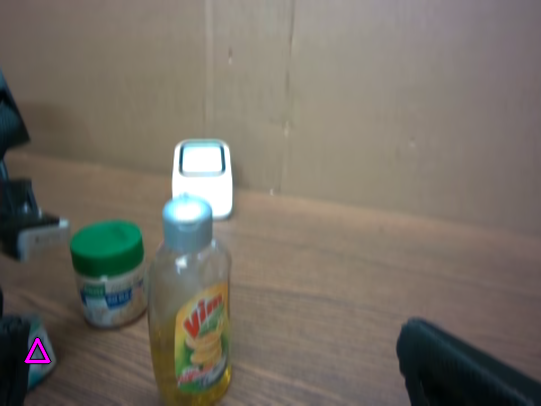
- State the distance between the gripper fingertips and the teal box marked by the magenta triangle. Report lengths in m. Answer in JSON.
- {"answer_m": 0.257}
